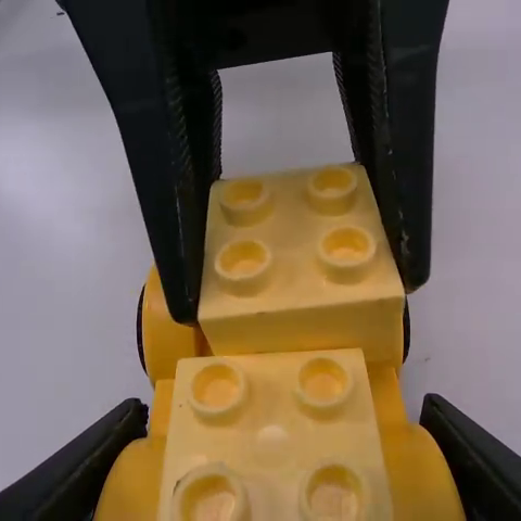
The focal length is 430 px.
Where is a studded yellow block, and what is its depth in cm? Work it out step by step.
Position in the image: (274, 439)
Endpoints: (168, 435), (378, 435)
Apparent size = 378 − 168 = 210 px
True size ≈ 3.1 cm
Distance from the camera = focal length × true size ÷ apparent size = 430 × 3.1 ÷ 210 = 6.3 cm
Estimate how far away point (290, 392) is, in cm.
6.6
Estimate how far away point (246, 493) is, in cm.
5.6
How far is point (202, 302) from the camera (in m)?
0.072
